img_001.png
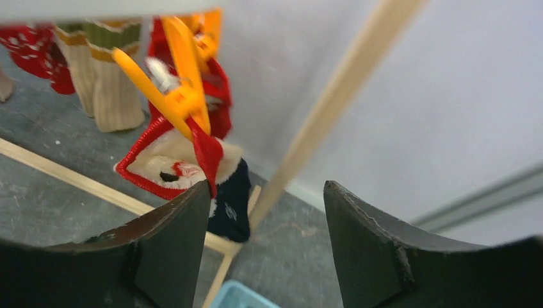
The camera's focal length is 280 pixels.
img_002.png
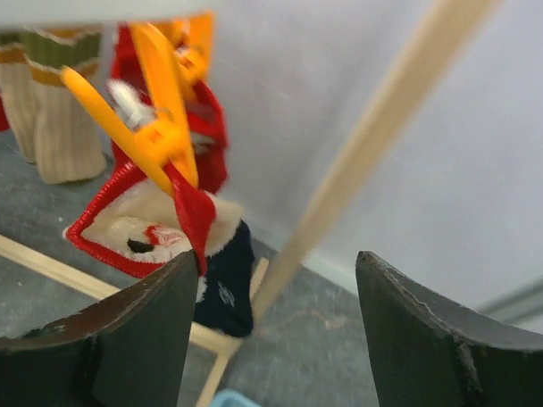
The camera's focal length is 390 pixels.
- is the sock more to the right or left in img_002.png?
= left
